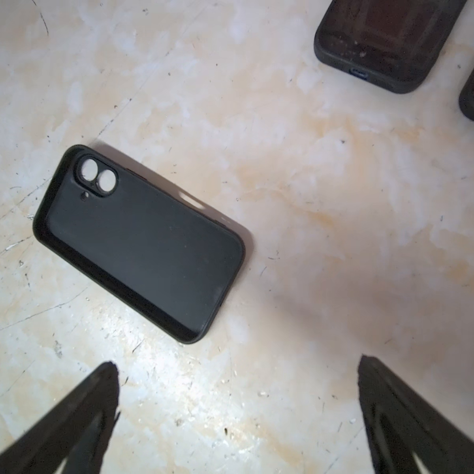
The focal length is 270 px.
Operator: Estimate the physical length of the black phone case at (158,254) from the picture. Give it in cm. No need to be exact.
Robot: about 15 cm
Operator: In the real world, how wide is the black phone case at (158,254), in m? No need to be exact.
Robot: about 0.08 m
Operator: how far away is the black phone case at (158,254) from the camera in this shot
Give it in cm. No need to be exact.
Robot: about 18 cm
